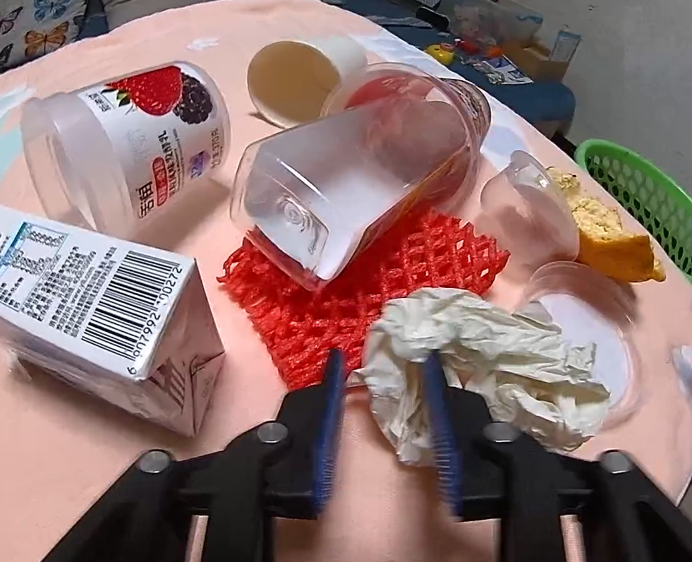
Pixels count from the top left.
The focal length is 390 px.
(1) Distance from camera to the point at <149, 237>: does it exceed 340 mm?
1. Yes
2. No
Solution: 2
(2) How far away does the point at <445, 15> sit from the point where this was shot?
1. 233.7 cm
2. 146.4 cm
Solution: 2
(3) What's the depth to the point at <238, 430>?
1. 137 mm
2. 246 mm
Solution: 1
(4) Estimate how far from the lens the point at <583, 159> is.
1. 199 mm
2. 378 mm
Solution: 2
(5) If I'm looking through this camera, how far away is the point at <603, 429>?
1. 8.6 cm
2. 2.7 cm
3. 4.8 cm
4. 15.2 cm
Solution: 4
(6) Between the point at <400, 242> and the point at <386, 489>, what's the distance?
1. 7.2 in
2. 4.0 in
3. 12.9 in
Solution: 2
